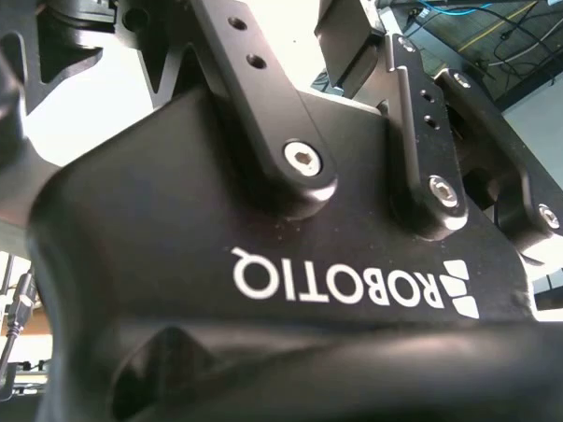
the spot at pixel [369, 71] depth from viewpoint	12 cm
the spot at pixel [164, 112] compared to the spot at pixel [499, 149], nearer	the spot at pixel [164, 112]
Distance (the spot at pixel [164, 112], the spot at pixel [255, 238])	3 cm
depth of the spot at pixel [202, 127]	7 cm
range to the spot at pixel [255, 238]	6 cm
